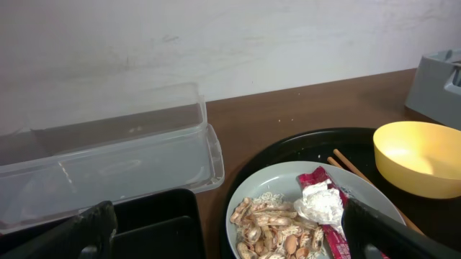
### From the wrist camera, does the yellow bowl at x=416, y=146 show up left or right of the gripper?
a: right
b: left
a

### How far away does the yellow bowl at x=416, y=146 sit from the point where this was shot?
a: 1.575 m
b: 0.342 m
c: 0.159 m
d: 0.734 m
b

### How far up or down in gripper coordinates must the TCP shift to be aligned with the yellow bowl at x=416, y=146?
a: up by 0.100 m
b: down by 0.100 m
b

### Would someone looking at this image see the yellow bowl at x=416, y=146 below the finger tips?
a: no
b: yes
a

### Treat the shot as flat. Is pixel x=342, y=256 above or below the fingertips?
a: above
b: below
b

